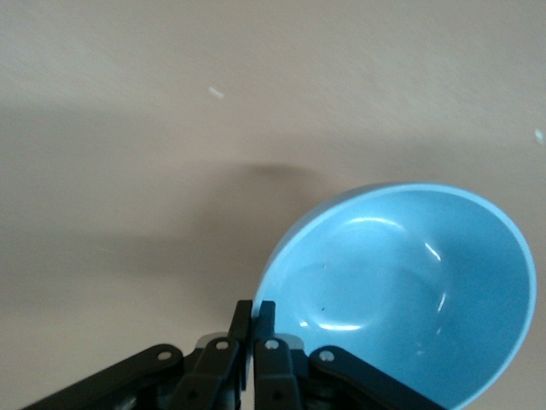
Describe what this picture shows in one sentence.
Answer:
A black gripper is at the rim of a tilted, empty light blue bowl, with a plain beige surface behind it.
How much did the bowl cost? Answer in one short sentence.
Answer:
I can't tell the bowl's price from the photo.
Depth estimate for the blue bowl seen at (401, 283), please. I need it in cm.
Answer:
about 18.6 centimeters
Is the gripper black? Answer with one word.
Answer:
Yes
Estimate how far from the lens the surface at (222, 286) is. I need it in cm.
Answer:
about 24.6 centimeters
